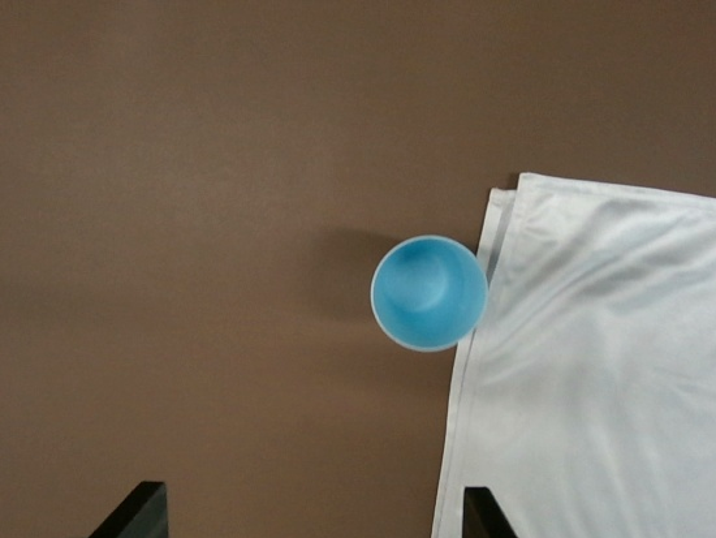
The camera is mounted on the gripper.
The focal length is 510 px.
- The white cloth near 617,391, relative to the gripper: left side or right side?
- Hmm, right.
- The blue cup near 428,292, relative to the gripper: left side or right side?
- Hmm, right.
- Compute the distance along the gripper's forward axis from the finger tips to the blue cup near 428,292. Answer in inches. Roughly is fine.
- Approximately 10 inches.
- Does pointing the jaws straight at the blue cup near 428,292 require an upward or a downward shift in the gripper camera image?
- Shift up, then it points at the blue cup near 428,292.
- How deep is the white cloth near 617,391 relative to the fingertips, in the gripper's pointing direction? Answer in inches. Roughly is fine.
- 10 inches ahead.
